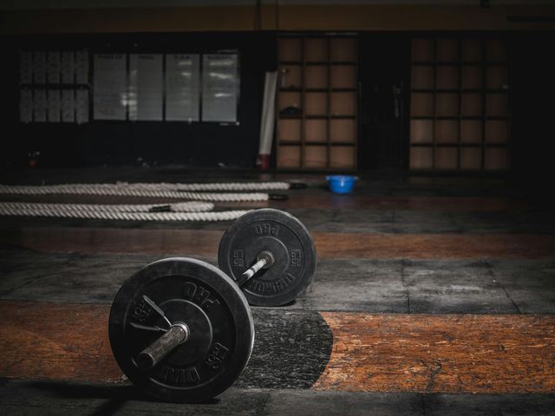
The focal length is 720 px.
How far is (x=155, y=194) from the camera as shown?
19.5 ft

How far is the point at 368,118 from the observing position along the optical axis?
10.3m

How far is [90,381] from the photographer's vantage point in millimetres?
2020

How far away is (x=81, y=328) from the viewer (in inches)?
99.3

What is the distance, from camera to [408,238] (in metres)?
4.48

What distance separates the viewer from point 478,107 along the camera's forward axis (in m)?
9.77

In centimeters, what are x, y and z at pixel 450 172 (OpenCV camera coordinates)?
(232, -47, 961)

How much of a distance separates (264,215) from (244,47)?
25.0ft

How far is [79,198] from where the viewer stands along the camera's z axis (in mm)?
6484

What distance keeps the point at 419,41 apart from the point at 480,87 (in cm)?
105

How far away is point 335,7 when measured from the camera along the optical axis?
31.3 feet

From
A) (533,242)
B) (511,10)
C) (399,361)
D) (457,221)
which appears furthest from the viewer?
(511,10)

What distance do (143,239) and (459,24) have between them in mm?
6406

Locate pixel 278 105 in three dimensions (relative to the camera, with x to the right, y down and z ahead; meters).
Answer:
(0.02, -1.43, 9.97)

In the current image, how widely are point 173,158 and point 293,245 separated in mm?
7756

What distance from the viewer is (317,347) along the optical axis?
233 cm

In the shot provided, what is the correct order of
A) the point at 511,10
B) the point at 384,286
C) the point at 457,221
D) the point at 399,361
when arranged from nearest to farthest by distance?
the point at 399,361 < the point at 384,286 < the point at 457,221 < the point at 511,10

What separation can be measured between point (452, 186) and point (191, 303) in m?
6.33

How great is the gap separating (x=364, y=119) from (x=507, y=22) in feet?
7.46

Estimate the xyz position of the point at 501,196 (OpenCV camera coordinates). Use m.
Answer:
(2.14, -0.11, 6.85)

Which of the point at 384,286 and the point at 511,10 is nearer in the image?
the point at 384,286

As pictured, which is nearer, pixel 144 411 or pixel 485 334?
pixel 144 411

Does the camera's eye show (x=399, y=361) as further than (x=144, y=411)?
Yes
